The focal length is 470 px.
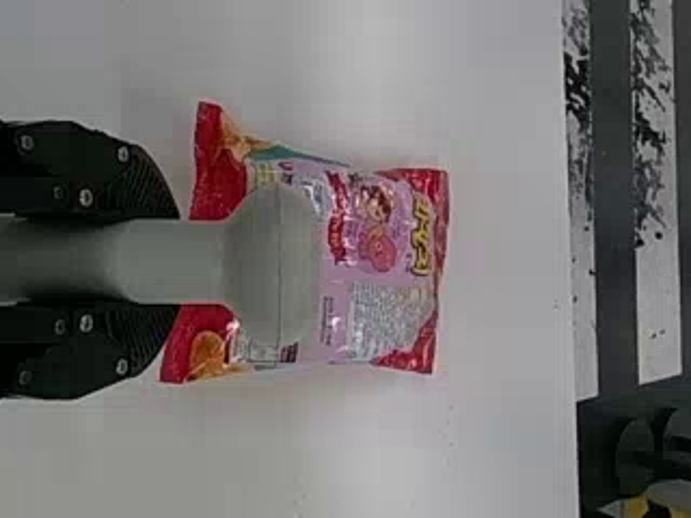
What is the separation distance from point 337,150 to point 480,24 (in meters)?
0.24

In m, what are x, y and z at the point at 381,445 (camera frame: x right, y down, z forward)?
(0.032, 0.168, 0.422)

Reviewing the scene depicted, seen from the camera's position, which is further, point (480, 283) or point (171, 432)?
point (480, 283)

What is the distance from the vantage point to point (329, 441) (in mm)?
394

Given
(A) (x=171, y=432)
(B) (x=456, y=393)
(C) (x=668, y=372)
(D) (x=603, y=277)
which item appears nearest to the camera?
(A) (x=171, y=432)

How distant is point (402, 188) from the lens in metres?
0.37

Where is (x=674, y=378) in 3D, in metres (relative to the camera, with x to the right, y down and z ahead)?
(1.595, 0.582, 2.324)

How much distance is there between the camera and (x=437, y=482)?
45.8cm

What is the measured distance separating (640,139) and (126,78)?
245.2 cm

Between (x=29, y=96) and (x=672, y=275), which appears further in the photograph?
(x=672, y=275)

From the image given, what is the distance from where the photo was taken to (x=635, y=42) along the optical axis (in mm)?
2203

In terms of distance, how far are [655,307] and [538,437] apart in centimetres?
209.1

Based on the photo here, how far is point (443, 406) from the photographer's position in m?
0.47

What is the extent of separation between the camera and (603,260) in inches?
78.95

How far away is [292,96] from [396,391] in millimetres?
276

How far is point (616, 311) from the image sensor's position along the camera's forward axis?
2.05 metres

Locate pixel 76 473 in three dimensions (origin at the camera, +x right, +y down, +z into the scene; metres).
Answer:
(-0.171, 0.137, 0.290)

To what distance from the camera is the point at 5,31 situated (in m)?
0.28

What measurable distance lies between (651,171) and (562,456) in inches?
84.47

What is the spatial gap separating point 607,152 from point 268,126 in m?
2.08

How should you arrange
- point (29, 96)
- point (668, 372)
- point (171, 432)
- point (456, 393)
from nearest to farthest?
1. point (29, 96)
2. point (171, 432)
3. point (456, 393)
4. point (668, 372)

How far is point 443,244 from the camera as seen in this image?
1.357 feet

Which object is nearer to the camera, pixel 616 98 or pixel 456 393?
pixel 456 393
